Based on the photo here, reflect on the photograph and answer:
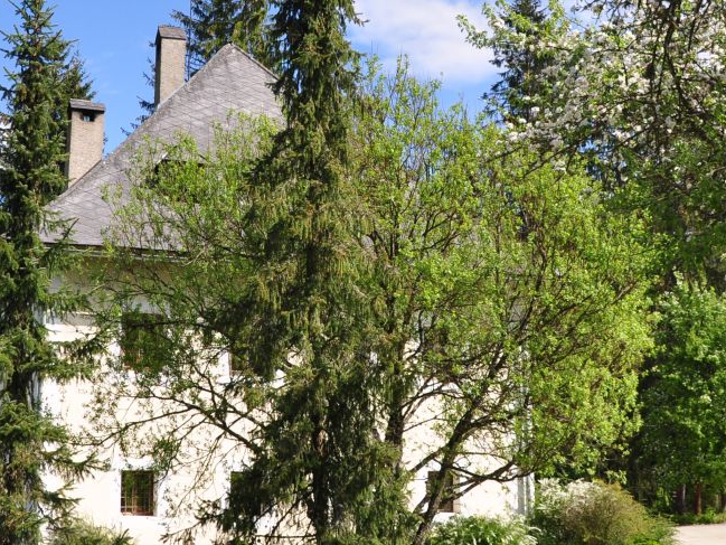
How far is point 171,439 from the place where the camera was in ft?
57.3

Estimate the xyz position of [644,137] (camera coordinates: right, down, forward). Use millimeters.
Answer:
(2859, -1385, 11371)

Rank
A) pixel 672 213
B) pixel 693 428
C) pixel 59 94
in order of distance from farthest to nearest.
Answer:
pixel 693 428
pixel 59 94
pixel 672 213

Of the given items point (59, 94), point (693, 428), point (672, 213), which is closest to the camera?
point (672, 213)

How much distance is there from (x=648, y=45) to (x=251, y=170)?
6.89 metres

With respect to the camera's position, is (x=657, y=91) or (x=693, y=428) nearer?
(x=657, y=91)

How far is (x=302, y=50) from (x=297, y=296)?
137 inches

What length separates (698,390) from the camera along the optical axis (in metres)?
30.0

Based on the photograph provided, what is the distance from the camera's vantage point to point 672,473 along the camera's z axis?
31.2 meters

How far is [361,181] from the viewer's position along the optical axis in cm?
1651

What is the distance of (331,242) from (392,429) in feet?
12.4

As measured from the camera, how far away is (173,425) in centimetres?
1859

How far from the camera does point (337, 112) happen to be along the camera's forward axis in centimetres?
1582

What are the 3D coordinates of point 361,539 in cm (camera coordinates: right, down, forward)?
(-3, 341, 1475)

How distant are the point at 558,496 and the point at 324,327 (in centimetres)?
1081

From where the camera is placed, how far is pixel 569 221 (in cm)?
1719

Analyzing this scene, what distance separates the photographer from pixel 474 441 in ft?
62.6

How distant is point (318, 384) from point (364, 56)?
5204mm

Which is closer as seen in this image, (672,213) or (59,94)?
(672,213)

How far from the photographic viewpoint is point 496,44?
65.4 ft

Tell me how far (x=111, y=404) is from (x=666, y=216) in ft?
33.4

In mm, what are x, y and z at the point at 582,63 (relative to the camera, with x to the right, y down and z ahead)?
(2159, -2067, 10934)

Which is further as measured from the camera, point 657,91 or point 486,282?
point 486,282
